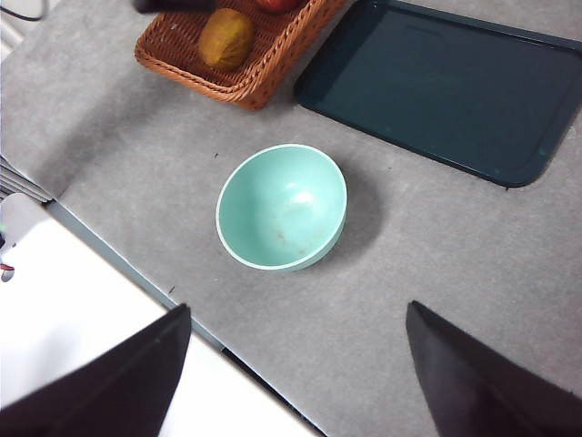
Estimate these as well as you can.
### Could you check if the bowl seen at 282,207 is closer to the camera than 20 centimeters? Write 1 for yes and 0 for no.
0

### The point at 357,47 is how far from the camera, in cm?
Approximately 46.6 centimeters.

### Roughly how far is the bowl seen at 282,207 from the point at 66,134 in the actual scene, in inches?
Approximately 13.8 inches.

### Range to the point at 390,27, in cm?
Approximately 46.3 centimeters.

